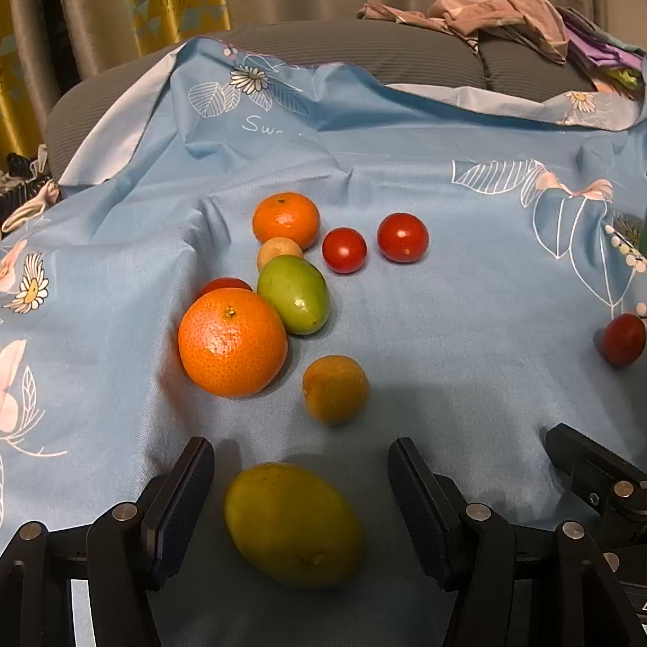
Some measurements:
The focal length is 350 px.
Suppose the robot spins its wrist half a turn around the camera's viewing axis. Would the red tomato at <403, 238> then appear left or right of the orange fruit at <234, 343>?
left
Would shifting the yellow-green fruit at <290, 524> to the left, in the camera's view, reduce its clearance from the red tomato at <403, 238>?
no
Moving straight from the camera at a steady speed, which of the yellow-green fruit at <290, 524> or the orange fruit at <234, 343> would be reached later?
the orange fruit
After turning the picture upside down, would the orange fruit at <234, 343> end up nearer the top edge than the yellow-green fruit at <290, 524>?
no
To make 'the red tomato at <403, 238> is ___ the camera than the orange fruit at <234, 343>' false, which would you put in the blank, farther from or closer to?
closer to
